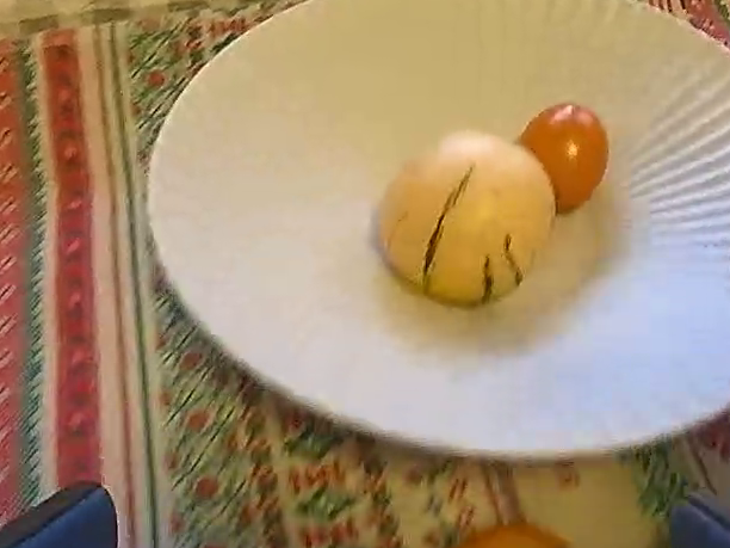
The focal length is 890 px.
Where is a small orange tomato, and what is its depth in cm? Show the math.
Location: (565, 154)
Endpoints: (547, 107), (593, 191)
Apparent span = √((593 - 547)² + (191 - 107)²) = 96 px
Actual span ≈ 3.2 cm
Distance = focal length · actual span / apparent span = 890 · 3.2 / 96 = 29.7 cm
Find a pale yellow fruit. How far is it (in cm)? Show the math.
Location: (466, 216)
Endpoints: (429, 299), (501, 137)
Apparent span = √((501 - 429)² + (299 - 137)²) = 177 px
Actual span ≈ 5.3 cm
Distance = focal length · actual span / apparent span = 890 · 5.3 / 177 = 26.6 cm
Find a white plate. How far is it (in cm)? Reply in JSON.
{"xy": [303, 336], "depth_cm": 23.6}
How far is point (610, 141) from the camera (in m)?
0.308
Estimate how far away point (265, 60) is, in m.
0.306
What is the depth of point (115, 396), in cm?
26.2
